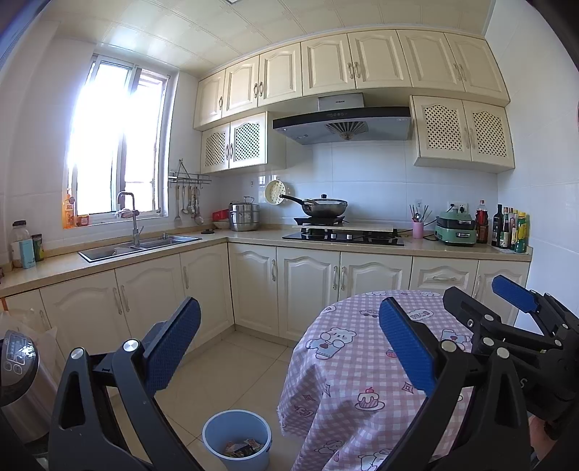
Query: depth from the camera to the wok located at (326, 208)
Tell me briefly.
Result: The camera is 1.5 m from the wok located at (326, 208).
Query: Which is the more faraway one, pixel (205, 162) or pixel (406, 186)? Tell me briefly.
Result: The farther one is pixel (205, 162).
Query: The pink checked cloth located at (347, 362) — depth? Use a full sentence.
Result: The pink checked cloth located at (347, 362) sits about 0.4 m away.
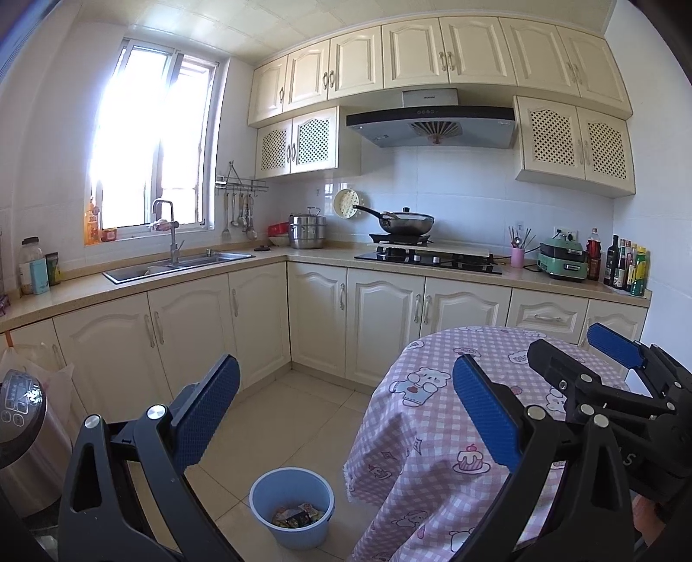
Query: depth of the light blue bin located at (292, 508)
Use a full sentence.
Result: The camera is 0.7 m from the light blue bin located at (292, 508).
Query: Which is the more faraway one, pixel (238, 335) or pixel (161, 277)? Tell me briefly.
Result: The farther one is pixel (238, 335).
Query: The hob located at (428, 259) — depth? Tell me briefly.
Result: The hob located at (428, 259) sits about 1.3 m away.
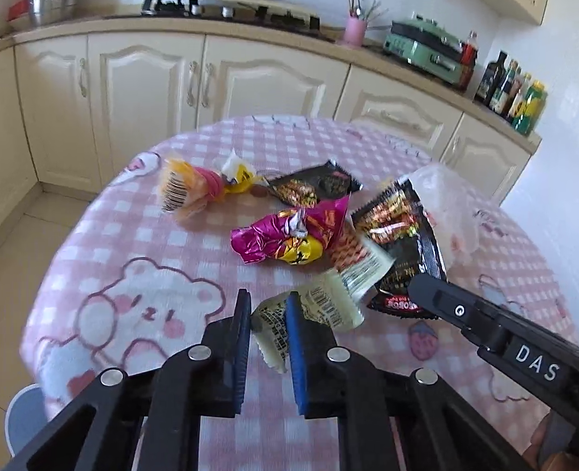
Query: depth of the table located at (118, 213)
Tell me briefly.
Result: The camera is 0.2 m from the table located at (118, 213).
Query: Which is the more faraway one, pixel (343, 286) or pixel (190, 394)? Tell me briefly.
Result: The farther one is pixel (343, 286).
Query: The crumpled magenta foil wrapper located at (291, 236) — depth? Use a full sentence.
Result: The crumpled magenta foil wrapper located at (291, 236) sits about 0.2 m away.
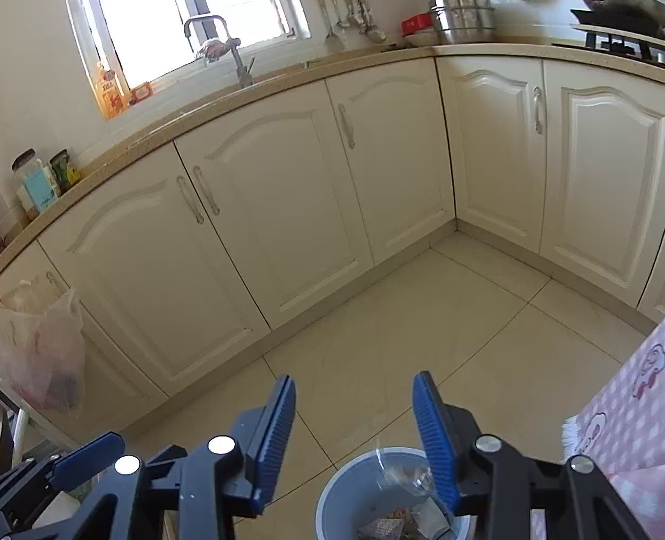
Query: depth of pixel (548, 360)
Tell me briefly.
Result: The camera is 0.8 m from pixel (548, 360).
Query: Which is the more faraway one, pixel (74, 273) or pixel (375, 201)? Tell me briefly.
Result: The farther one is pixel (375, 201).
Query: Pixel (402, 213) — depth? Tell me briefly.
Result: Pixel (402, 213) sits about 1.1 m away.
